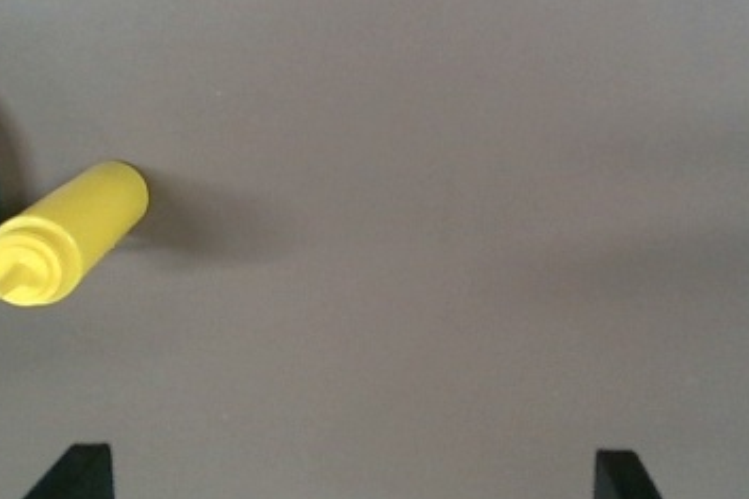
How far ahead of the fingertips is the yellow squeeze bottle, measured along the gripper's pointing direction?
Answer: The yellow squeeze bottle is 23.9 cm ahead.
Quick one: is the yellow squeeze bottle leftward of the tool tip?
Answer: Yes
